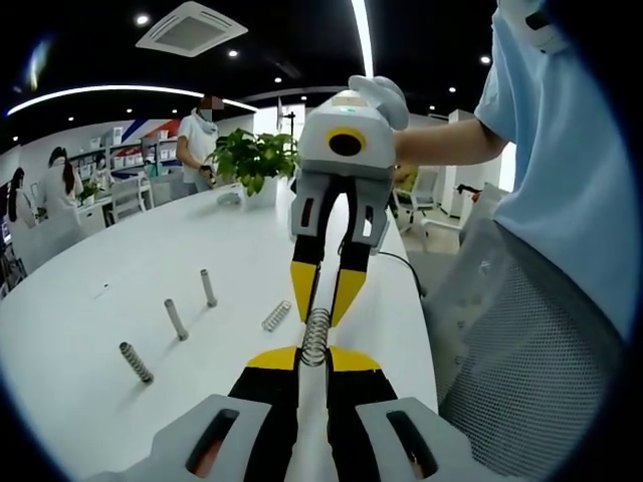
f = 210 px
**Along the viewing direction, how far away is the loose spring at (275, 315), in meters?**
about 0.268 meters

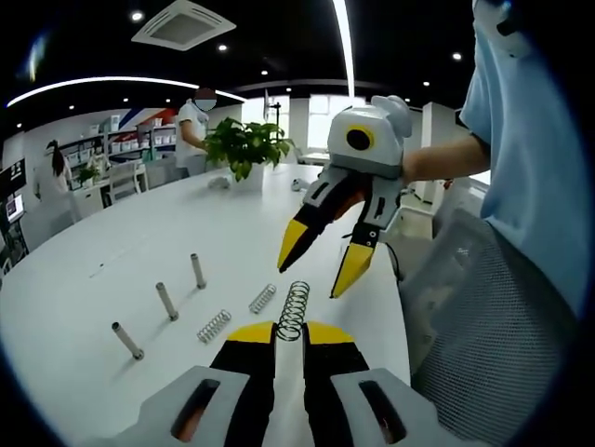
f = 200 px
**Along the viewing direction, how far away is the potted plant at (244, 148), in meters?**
about 0.714 meters

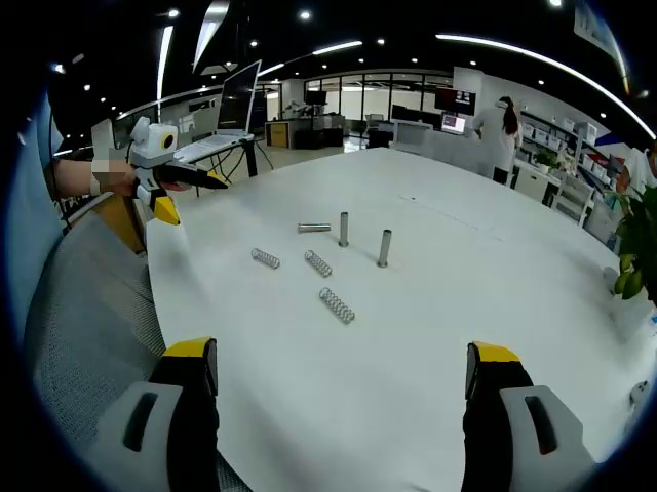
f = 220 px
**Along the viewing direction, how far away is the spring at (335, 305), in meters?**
about 0.251 meters

